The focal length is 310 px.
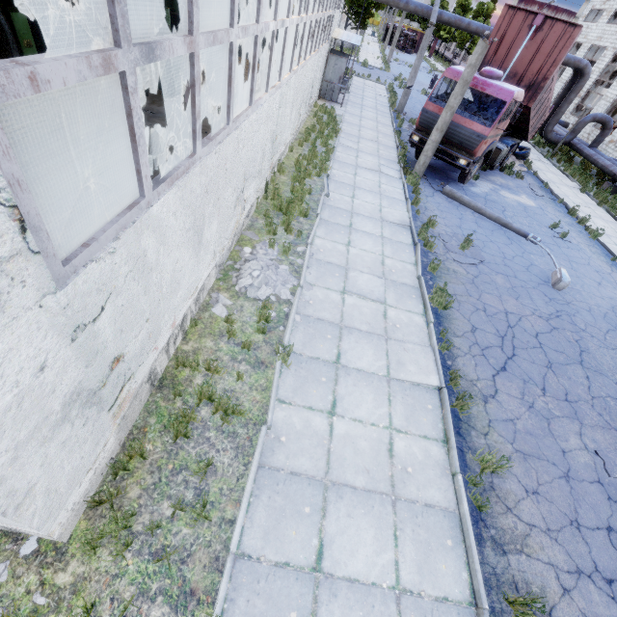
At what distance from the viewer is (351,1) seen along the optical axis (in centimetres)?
2206

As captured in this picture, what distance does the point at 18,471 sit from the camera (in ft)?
7.70

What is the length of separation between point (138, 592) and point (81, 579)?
0.59 m

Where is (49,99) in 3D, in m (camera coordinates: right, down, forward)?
(-7.49, -6.04, 8.92)

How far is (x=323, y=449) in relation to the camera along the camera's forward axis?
4633mm

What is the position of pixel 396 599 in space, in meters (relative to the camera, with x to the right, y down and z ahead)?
(1.04, 3.44, 3.65)

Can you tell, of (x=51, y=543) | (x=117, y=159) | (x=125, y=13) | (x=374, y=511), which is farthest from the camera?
(x=117, y=159)

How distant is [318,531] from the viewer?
392 cm

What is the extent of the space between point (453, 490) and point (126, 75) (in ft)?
20.5

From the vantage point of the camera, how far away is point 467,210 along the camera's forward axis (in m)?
12.3

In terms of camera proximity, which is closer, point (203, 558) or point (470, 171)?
point (203, 558)

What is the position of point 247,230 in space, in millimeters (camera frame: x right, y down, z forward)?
(-1577, -2000, 7949)

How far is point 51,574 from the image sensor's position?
3154mm

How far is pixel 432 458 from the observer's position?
4938mm

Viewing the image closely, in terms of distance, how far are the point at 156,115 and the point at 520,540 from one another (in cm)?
1519

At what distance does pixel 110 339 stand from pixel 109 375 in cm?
45

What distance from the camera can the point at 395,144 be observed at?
53.2 feet

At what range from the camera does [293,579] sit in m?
3.55

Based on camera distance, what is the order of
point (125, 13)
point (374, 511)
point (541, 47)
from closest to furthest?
point (125, 13) → point (374, 511) → point (541, 47)

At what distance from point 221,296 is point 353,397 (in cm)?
322

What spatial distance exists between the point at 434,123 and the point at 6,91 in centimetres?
1435

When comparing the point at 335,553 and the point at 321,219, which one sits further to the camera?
the point at 321,219
